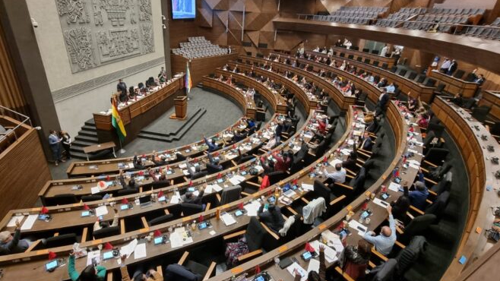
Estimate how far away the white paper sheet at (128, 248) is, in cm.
397.5
